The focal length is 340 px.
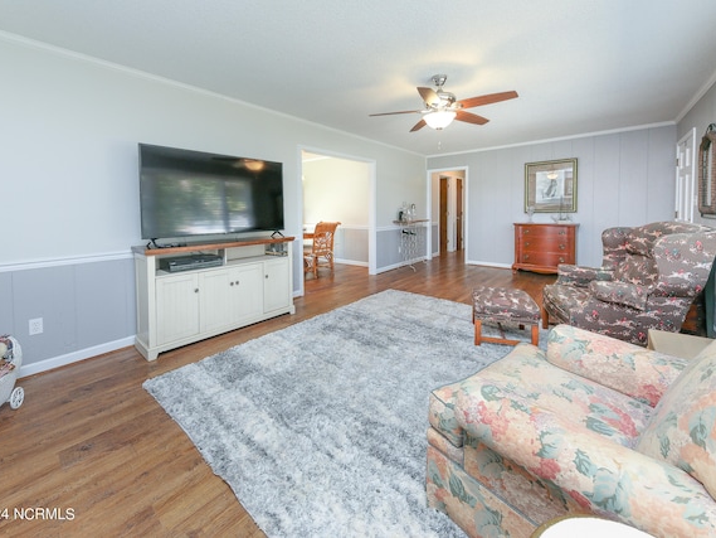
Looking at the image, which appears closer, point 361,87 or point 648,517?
point 648,517

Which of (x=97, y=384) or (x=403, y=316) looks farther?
(x=403, y=316)

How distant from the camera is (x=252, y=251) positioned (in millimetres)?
3969

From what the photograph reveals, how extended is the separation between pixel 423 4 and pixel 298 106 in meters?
2.17

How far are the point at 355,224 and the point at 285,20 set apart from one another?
5.14m

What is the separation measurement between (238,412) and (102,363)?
1515 millimetres

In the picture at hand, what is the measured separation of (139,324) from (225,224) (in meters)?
1.17

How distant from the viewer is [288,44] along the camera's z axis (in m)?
2.55

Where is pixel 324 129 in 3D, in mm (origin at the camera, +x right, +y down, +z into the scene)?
(-469, -1955, 4825)

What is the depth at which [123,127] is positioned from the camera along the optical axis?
2.95 meters

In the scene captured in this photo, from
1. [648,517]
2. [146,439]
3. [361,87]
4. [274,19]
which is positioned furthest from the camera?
[361,87]

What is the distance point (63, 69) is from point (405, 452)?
3.55 meters

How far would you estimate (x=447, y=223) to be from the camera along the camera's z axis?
365 inches

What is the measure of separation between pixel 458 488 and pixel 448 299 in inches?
134

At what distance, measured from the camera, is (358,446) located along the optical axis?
5.65 ft

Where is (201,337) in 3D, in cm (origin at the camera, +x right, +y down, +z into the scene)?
(-141, 61, 315)

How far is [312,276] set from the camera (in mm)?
6288

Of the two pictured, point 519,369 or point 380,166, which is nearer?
point 519,369

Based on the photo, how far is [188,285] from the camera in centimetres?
301

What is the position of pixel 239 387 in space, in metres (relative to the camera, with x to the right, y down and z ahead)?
(-0.79, 0.79, 2.32)

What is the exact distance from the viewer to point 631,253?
10.2 ft

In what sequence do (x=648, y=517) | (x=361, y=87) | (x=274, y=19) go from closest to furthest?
(x=648, y=517) < (x=274, y=19) < (x=361, y=87)

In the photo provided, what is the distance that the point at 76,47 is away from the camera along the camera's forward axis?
2.59 m
